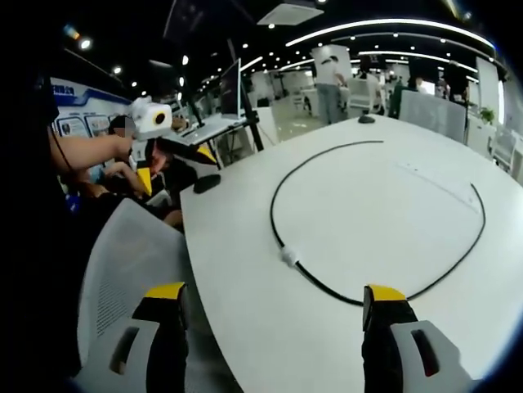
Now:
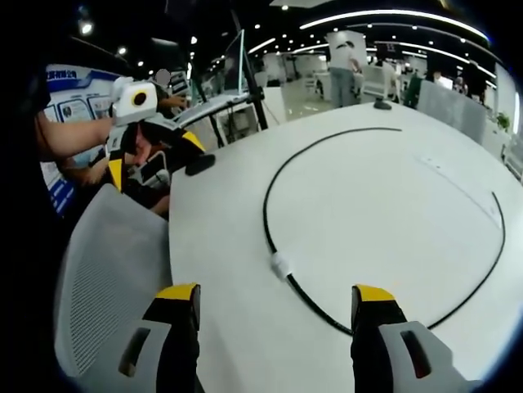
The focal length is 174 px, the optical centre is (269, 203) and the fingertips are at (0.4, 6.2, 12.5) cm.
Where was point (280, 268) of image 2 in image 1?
[290, 257]
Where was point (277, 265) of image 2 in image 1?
[287, 255]
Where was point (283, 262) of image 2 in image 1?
[292, 252]
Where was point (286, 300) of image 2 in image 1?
[296, 284]
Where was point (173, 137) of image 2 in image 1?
[188, 151]
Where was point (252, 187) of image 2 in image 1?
[256, 201]
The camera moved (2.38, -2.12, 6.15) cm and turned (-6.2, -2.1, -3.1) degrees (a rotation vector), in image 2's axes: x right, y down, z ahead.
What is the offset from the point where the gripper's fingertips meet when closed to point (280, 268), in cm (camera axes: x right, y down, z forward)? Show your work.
In image 1: (290, 257)
Lens distortion: small
Without the rotation = (290, 257) rotated by (6.2, 2.1, 3.1) degrees = (293, 238)
Parallax in y = 238 - 268 = -30 px
Pixels from centre = 238 - 203 = 35 px
Depth = (focal length × move down - pixels from centre × move ahead) / parallax = (174 × (-2.12) - 35 × 6.15) / (-30) = (-368.88 - 215.25) / (-30) = -584.13 / (-30) = 19.5 cm
Right of the camera ≈ 1.4 cm
Down from the camera ≈ 7.6 cm
Offset = (right, down, depth) - fingertips = (1.4, 7.6, 19.5) - (0.4, 6.2, 12.5) = (1.0, 1.4, 7.0) cm
Would the fingertips close on that exact spot? no
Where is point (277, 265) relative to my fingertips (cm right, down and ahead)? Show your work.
In image 1: (287, 255)
Lens distortion: small
Without the rotation = (287, 255) rotated by (6.2, 2.1, 3.1) degrees = (291, 236)
Parallax in y = 236 - 265 = -29 px
Pixels from centre = 236 - 203 = 33 px
Depth = (focal length × move down - pixels from centre × move ahead) / parallax = (174 × (-2.12) - 33 × 6.15) / (-29) = (-368.88 - 202.95) / (-29) = -571.83 / (-29) = 19.7 cm
Right of the camera ≈ 1.0 cm
Down from the camera ≈ 7.4 cm
Offset = (right, down, depth) - fingertips = (1.0, 7.4, 19.7) - (0.4, 6.2, 12.5) = (0.6, 1.2, 7.2) cm
Would the fingertips close on that exact spot? no
